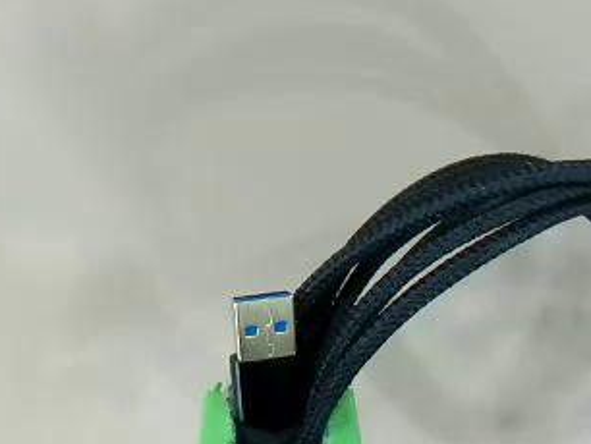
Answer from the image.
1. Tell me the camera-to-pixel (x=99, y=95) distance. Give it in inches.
8 inches
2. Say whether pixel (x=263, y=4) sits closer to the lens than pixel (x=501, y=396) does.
yes
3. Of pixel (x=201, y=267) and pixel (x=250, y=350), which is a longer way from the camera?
pixel (x=201, y=267)
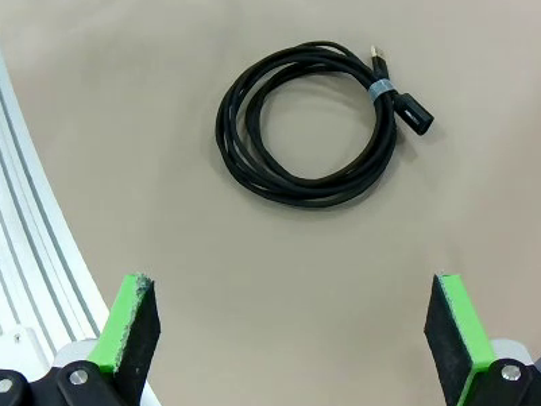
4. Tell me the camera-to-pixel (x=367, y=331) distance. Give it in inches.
13 inches
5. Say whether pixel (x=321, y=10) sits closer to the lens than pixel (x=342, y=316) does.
no
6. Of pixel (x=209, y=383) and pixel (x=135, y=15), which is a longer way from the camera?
pixel (x=135, y=15)
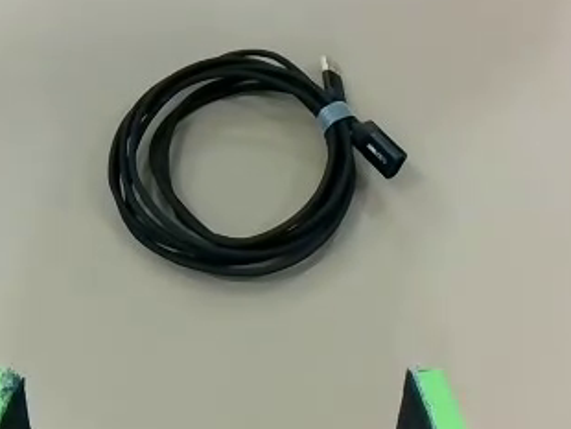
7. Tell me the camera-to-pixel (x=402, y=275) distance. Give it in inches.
14 inches
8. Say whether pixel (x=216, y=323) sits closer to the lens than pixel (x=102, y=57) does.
yes
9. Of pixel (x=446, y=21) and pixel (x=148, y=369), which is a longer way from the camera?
pixel (x=446, y=21)
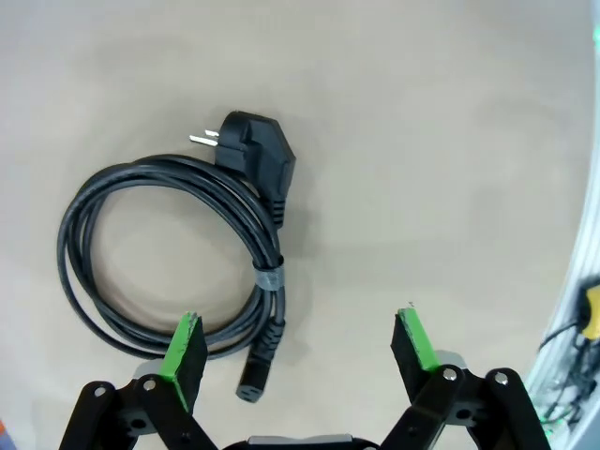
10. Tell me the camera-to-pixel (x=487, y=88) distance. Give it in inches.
7 inches
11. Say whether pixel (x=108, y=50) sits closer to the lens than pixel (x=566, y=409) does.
yes
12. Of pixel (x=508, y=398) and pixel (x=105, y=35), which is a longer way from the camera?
pixel (x=105, y=35)
